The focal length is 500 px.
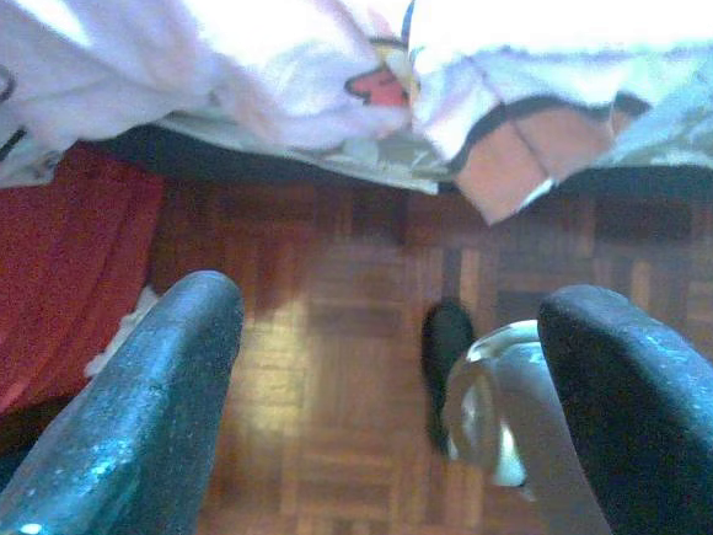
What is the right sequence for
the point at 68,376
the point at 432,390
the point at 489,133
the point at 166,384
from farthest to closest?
the point at 432,390 → the point at 68,376 → the point at 489,133 → the point at 166,384

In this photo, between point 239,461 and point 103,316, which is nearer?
point 103,316

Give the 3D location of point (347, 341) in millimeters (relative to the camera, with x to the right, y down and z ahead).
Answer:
(-14, 104, 692)

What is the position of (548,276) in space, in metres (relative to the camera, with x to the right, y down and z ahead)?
(0.261, 0.012, 0.672)

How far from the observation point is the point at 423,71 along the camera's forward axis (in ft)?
0.769

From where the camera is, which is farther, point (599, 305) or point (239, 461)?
point (239, 461)

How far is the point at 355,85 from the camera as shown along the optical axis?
280 millimetres

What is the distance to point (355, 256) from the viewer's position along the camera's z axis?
691 mm

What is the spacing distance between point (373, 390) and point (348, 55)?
51.1 cm

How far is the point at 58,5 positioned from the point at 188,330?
0.268 metres

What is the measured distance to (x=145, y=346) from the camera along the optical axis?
69 millimetres

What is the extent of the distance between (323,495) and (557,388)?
676mm

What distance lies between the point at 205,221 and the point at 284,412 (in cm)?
29.5

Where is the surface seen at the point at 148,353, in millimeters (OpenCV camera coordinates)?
(-29, 12, 68)

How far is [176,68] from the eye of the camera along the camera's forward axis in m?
0.275

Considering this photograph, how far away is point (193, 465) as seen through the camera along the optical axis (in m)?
0.072

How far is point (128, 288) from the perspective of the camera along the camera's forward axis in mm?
654

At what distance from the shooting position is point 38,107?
1.037ft

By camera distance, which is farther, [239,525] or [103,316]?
[239,525]

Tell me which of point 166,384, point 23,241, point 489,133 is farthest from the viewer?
point 23,241

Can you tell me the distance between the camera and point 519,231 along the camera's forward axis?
674 millimetres

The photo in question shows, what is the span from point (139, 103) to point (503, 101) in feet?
0.744

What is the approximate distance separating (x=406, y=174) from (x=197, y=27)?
0.244 m
